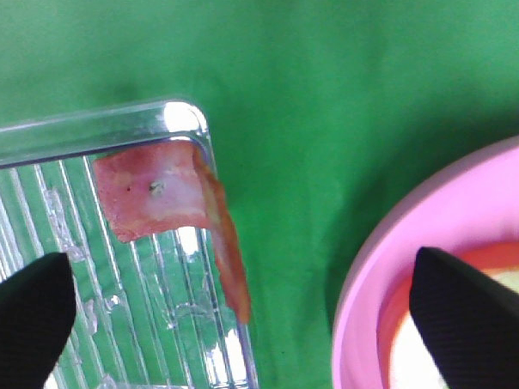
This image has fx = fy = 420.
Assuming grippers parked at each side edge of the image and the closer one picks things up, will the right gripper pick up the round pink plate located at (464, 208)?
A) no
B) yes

B)

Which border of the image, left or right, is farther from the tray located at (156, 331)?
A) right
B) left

A)

